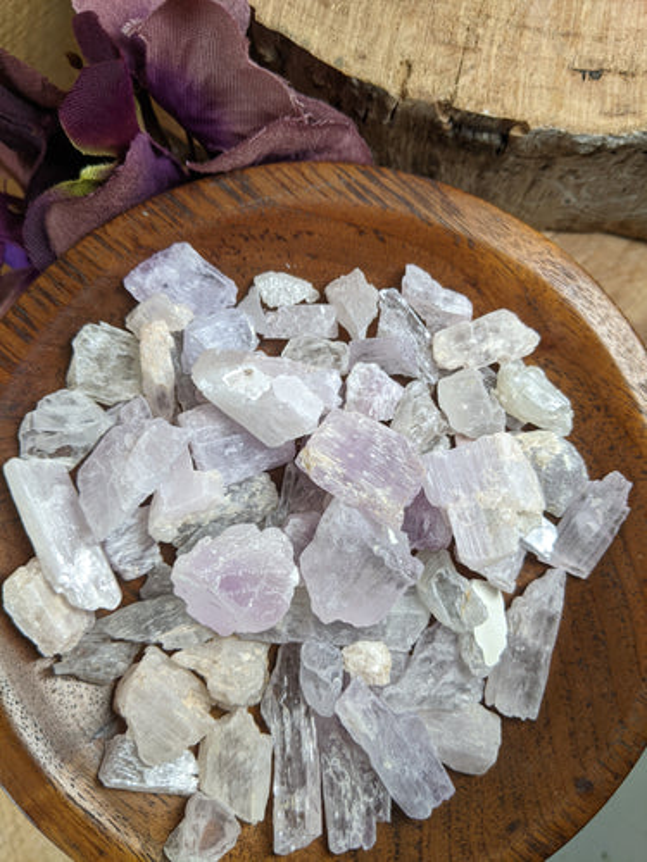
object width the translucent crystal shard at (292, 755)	0.008 meters
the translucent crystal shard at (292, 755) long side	0.037 meters
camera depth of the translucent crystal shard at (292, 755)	0.243 meters
